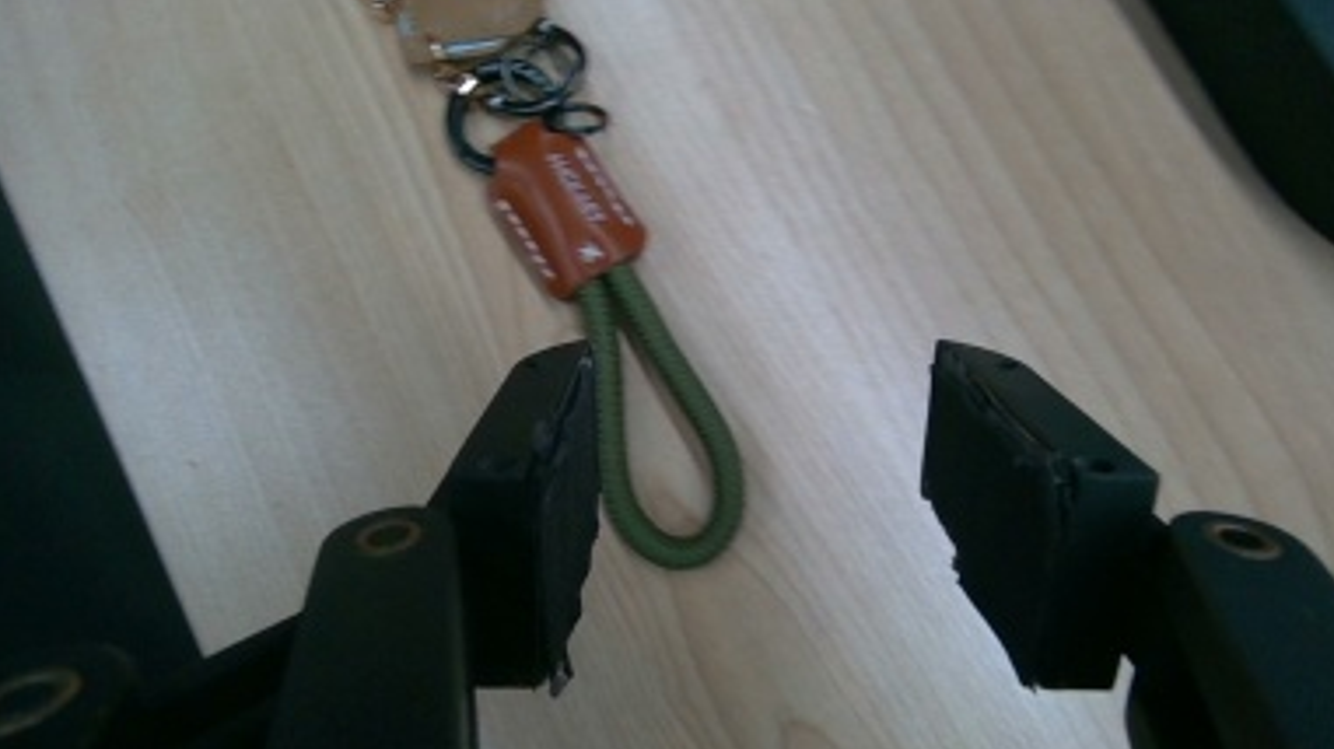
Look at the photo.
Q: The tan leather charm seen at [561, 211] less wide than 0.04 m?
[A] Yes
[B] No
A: A
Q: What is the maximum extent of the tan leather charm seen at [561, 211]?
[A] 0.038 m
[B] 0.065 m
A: A
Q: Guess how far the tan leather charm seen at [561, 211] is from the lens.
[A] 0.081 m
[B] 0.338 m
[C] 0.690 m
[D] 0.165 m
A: D
